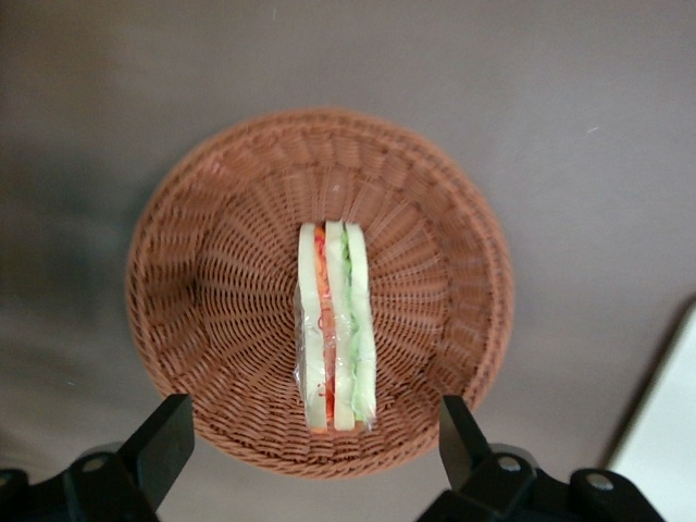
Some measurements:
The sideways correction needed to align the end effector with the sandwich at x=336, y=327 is 0.3 cm right.
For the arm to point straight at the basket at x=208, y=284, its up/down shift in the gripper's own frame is 0.3 cm up.
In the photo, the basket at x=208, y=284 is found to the left of the gripper.
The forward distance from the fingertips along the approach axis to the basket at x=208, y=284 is 20.4 cm.
